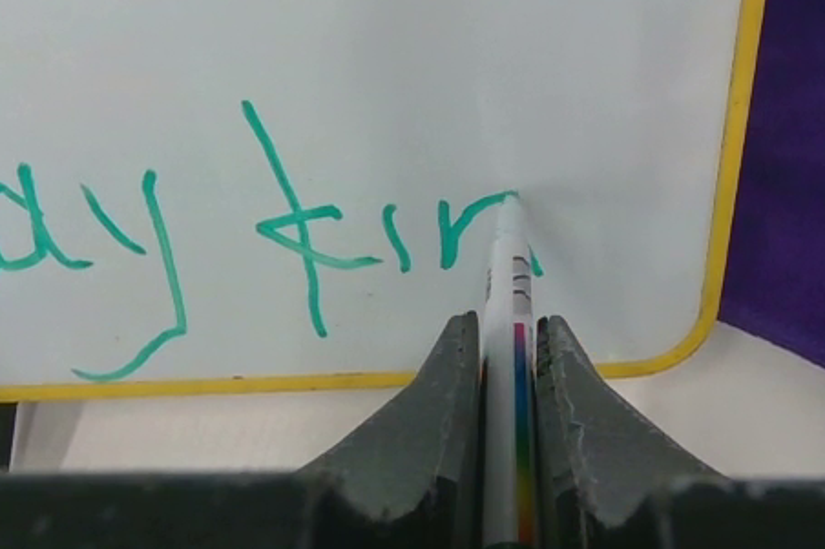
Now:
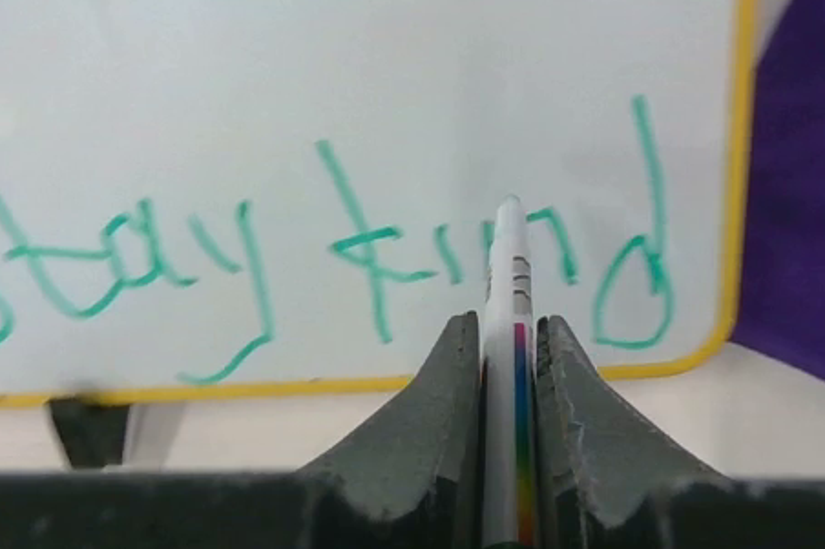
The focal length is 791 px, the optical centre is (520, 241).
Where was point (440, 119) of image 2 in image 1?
[390, 76]
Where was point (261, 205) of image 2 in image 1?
[170, 176]
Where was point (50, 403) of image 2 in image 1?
out of view
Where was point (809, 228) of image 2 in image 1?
[793, 203]
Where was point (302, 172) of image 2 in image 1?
[220, 135]
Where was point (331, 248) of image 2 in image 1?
[256, 229]
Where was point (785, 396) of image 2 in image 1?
[765, 387]
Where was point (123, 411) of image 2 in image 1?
[8, 410]
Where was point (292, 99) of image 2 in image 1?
[207, 47]
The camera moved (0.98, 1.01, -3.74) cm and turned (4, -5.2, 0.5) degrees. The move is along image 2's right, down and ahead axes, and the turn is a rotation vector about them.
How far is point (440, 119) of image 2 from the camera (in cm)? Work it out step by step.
In image 1: (390, 76)
Lens distortion: small
With the camera's turn undone = (390, 76) rotated by (-4, 5.2, -0.5) degrees = (463, 135)
Shift in x = 463 - 440 = 23 px
Pixels from centre = 463 - 520 = -57 px
Depth = (focal length * move right - pixels from centre * move ahead) / shift = (791 * 0.98 - (-57) * (-3.74)) / 23 = (775.18 - 213.18) / 23 = 562 / 23 = 24.4 cm
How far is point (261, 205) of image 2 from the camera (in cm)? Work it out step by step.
In image 1: (170, 176)
Lens distortion: small
With the camera's turn undone = (170, 176) rotated by (-4, 5.2, -0.5) degrees = (253, 235)
Shift in y = 235 - 205 = 30 px
Pixels from centre = 235 - 241 = -6 px
Depth = (focal length * move down - pixels from centre * move ahead) / shift = (791 * 1.01 - (-6) * (-3.74)) / 30 = (798.91 - 22.44) / 30 = 776.47 / 30 = 25.9 cm
